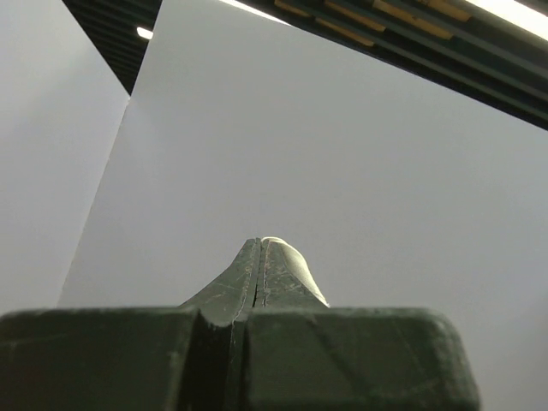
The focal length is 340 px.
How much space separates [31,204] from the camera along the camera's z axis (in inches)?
18.73

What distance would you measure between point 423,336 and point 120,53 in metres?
3.525

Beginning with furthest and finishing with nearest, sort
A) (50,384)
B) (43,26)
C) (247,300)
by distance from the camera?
1. (43,26)
2. (247,300)
3. (50,384)

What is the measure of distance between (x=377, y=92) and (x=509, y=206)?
1.490ft

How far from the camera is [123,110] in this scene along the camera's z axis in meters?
0.688

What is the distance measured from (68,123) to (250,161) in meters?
0.340

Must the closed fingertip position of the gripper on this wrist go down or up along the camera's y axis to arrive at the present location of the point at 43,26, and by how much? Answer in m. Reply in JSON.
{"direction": "up", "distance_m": 0.247}

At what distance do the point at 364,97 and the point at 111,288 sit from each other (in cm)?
69.1

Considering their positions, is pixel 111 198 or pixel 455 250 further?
pixel 455 250

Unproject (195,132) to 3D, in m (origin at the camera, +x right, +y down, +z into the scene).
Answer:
(-0.170, -0.164, 0.703)

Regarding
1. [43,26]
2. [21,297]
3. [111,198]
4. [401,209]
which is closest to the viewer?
[43,26]

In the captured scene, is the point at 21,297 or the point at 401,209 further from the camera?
the point at 401,209

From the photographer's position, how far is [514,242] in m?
0.847

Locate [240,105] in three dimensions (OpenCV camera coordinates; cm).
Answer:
(-7.8, -22.6, 72.2)

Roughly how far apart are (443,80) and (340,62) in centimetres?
183.0

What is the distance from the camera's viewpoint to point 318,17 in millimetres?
1890

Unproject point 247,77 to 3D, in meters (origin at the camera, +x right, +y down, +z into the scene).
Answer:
(-0.064, -0.289, 0.726)

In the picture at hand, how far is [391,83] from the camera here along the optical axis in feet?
2.603

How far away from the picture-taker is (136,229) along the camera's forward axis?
680mm

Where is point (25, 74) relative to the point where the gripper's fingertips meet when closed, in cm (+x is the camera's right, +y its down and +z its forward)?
(-30.2, -18.3, 25.7)

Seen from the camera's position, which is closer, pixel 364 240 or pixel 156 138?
pixel 156 138

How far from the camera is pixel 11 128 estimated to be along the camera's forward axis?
405 mm

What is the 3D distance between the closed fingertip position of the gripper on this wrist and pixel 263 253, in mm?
26

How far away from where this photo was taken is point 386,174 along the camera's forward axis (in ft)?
2.579

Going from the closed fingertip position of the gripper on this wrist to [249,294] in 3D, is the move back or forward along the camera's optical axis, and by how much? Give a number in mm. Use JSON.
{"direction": "back", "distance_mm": 63}

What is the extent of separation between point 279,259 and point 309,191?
0.642m

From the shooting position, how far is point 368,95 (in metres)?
0.781
